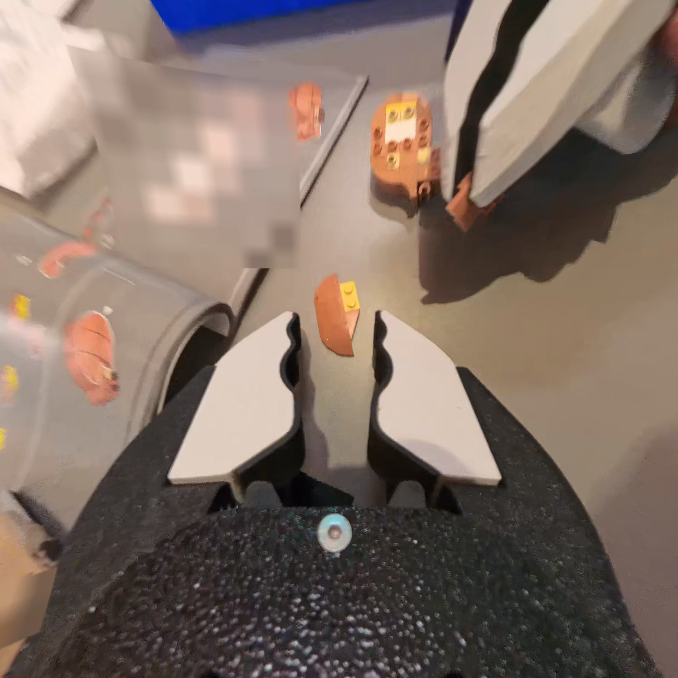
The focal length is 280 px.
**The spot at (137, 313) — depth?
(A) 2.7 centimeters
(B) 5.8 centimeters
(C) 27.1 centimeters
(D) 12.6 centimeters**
(D)

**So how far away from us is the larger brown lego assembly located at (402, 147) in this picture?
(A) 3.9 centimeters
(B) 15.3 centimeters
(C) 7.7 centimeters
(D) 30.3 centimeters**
(B)

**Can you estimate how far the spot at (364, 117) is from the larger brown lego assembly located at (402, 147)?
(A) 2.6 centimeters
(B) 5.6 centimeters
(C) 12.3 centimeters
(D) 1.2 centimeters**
(B)

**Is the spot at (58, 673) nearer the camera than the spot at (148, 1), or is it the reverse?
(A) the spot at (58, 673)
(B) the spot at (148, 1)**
(A)

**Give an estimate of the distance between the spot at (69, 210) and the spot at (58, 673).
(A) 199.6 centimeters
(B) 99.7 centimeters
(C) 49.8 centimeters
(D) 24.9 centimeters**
(D)

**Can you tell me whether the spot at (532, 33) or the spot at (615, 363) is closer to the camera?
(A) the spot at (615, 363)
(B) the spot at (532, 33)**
(B)

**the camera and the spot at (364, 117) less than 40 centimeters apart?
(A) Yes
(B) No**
(A)

